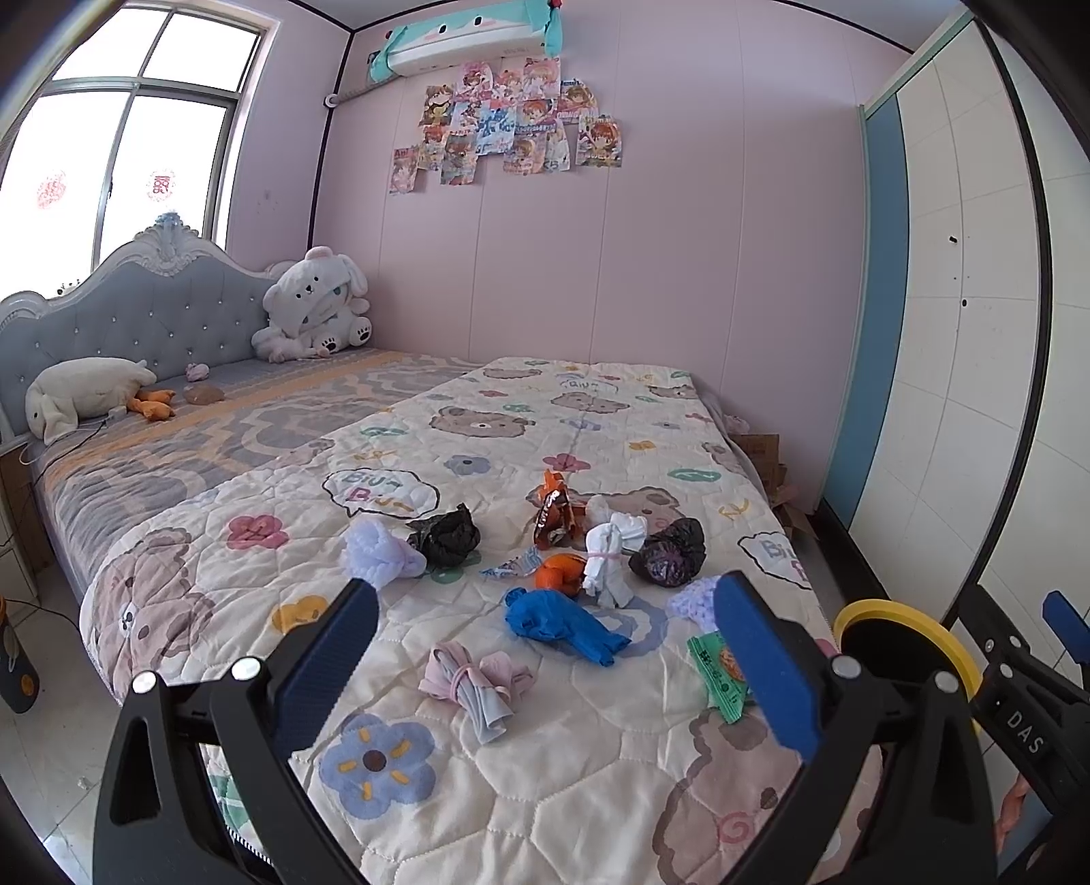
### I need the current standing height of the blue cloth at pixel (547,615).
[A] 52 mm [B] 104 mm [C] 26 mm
C

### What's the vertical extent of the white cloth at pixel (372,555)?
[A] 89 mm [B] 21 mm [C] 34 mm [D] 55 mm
D

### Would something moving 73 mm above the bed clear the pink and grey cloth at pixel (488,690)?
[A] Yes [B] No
A

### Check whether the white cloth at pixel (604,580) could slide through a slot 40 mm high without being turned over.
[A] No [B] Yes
A

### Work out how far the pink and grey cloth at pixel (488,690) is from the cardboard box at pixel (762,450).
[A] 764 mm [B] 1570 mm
B

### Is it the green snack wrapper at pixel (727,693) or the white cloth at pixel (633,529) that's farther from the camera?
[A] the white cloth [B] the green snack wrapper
A

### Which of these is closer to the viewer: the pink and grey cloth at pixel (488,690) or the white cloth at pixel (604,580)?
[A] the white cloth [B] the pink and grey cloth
B

